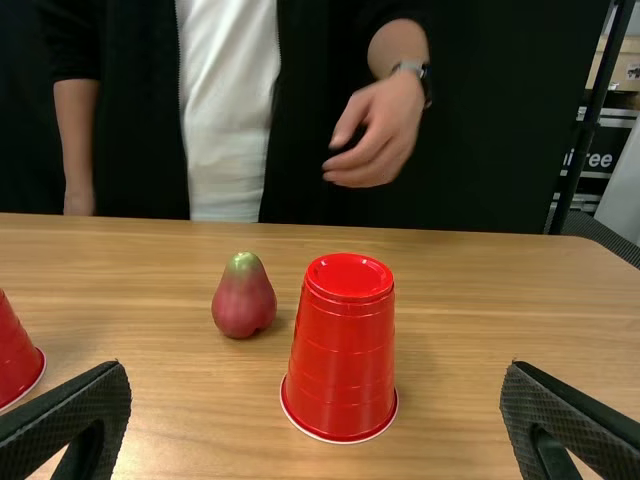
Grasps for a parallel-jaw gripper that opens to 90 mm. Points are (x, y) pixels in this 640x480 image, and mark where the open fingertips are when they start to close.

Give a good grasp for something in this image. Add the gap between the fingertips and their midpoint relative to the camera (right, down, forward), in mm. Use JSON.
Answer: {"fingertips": [[197, 283], [289, 278]], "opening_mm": 87, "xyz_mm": [-66, 38, 372]}

